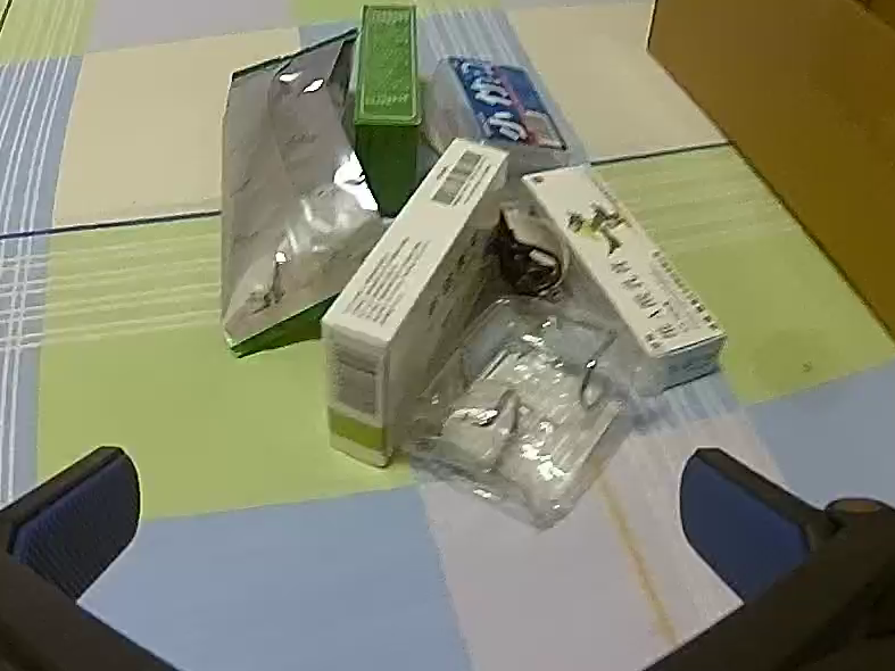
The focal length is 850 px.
Query: If a crop mistakenly cut the cardboard box at column 860, row 42 out of the photo, which half was removed, left or right?
Result: right
Query: Does the cardboard box at column 860, row 42 fall inside the left half of the frame?
Result: no
